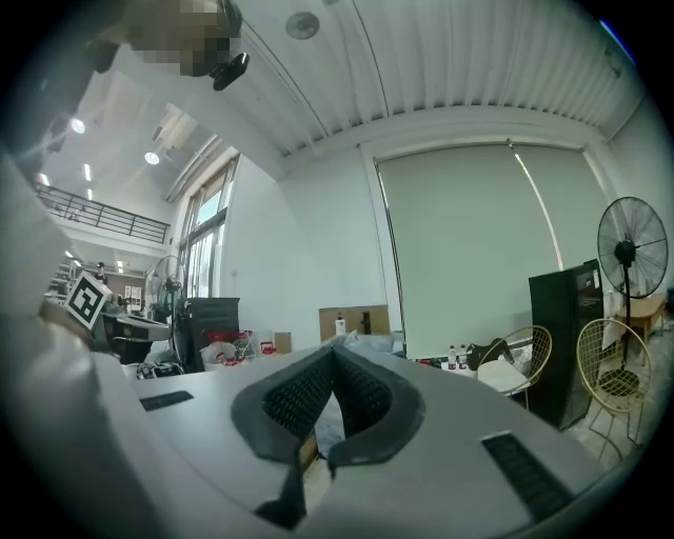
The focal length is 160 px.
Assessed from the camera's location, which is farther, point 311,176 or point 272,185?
point 272,185

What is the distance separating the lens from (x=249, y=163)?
2.457m

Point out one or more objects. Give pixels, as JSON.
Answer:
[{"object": "standing fan", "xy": [630, 247]}]

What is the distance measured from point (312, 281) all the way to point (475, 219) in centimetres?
169.8

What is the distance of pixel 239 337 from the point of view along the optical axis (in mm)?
1304

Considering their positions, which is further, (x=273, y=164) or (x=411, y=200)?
(x=273, y=164)

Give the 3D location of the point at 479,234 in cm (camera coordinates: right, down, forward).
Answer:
(135.3, -30.0, 114.4)

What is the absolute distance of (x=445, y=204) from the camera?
1300 millimetres

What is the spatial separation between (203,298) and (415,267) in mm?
1926

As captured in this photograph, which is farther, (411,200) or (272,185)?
(272,185)

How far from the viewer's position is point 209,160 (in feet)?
11.003

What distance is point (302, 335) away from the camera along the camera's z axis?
4.814 feet

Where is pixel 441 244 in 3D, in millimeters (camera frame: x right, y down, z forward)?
(987, -199, 1273)

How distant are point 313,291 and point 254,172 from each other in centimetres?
231.8

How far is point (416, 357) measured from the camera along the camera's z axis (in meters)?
1.205

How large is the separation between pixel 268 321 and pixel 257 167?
2.450 m

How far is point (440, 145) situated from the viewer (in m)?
1.339

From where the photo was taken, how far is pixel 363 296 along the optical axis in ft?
4.301
